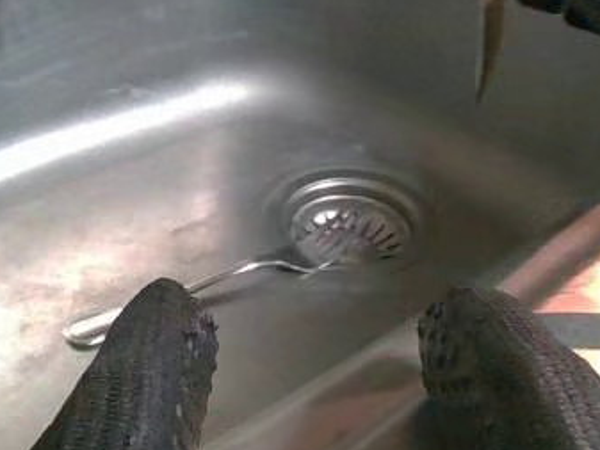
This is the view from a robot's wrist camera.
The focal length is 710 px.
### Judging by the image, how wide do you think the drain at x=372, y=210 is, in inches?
Best guess: 3.2 in.

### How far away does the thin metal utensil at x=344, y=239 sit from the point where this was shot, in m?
Maybe 0.446 m.

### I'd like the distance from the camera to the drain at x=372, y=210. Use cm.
That's 46.2 cm.

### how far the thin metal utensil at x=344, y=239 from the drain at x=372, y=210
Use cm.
Approximately 3.3 cm.

